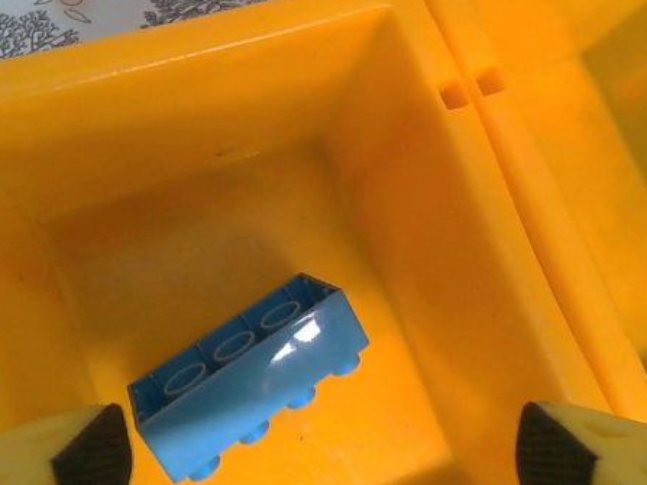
Prompt: Check whether the orange-yellow bin at (99, 197) lies right of the TCP.
1. Yes 2. No
Response: 2

Prompt: In the approach direction, what's the distance between the fingertips and the orange-yellow bin at (99, 197)?
1. 9.4 centimeters 2. 5.9 centimeters 3. 15.1 centimeters
Response: 1

